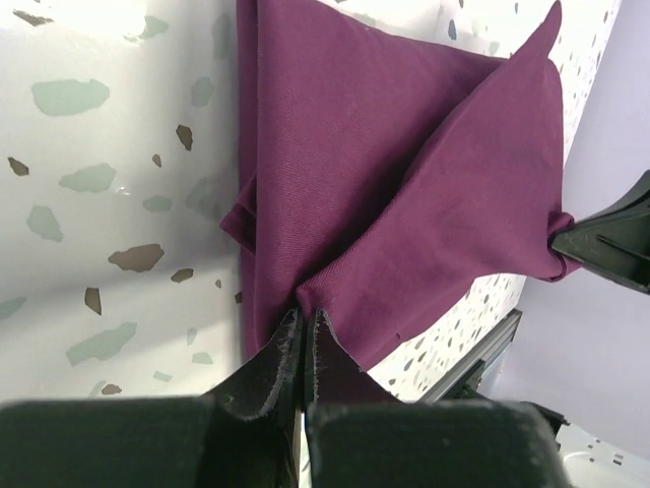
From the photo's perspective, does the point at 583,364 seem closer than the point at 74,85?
No

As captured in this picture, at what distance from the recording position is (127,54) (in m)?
0.127

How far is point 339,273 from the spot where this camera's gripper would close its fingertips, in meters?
0.030

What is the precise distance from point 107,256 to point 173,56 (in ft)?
0.249

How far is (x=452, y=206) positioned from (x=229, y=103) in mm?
149

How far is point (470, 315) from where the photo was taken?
1.804ft

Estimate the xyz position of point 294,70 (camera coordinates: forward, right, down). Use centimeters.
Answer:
(14.8, -1.4, -6.6)

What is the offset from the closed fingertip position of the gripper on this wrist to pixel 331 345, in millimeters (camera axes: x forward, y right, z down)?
(-44, 8, 1)

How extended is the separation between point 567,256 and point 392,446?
343mm

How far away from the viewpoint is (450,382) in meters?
0.582

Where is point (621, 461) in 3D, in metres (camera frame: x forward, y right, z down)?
(0.474, 0.350, 0.258)

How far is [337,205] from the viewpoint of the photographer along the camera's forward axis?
0.585ft

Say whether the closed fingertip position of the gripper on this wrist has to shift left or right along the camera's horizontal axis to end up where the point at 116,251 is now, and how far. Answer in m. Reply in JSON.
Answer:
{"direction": "left", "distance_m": 0.072}

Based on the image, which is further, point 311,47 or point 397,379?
point 397,379

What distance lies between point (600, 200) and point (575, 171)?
6.6 centimetres

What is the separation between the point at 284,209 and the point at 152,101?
0.060m

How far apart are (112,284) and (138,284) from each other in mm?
10

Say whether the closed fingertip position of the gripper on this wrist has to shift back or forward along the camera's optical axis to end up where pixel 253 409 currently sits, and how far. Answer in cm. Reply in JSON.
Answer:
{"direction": "back", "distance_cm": 8.3}

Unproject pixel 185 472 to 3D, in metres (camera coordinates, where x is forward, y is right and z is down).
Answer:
(0.030, -0.011, 0.017)

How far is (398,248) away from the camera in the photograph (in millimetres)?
224

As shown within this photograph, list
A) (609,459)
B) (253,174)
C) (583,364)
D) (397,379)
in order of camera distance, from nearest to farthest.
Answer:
(253,174) < (397,379) < (609,459) < (583,364)

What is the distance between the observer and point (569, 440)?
19.84 inches

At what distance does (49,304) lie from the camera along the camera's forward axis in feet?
0.444

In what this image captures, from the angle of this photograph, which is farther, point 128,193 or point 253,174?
point 253,174

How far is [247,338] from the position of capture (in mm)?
217

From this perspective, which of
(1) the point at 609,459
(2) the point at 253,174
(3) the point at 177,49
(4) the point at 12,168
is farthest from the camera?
(1) the point at 609,459

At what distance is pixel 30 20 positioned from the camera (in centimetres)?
10.7
